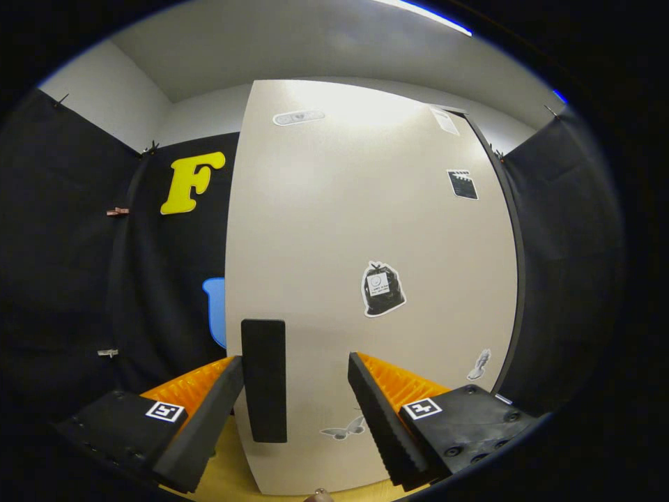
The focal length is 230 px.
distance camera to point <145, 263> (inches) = 24.1
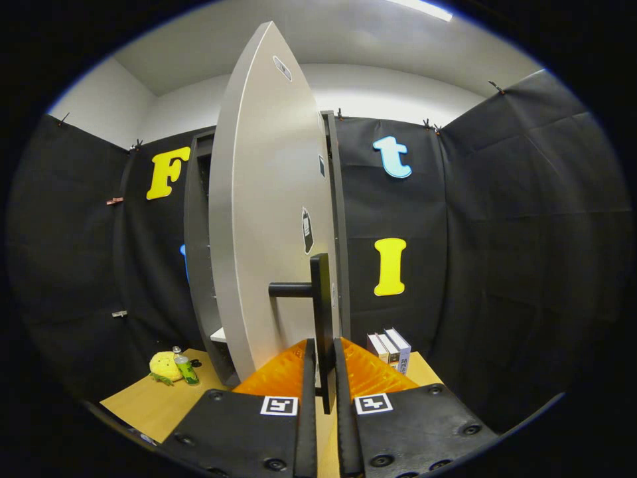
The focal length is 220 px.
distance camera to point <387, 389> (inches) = 2.7
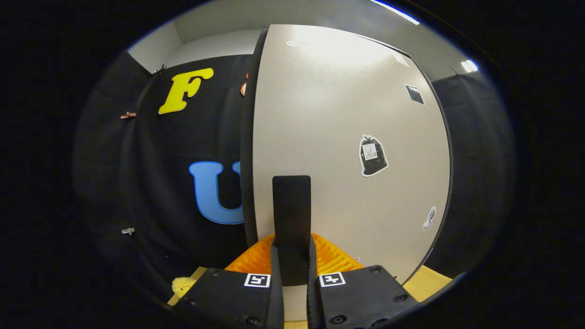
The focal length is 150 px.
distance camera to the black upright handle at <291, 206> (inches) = 4.9
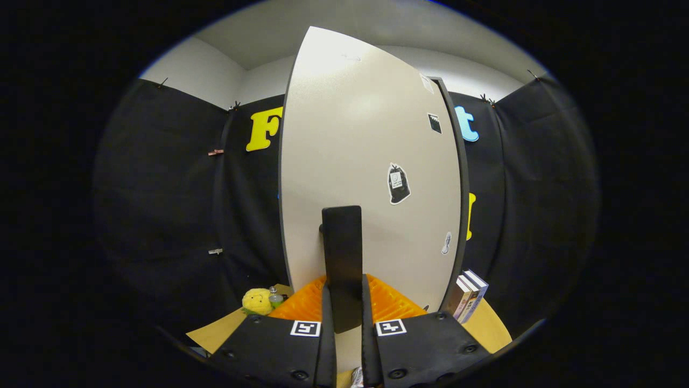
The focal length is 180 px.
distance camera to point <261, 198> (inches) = 32.7
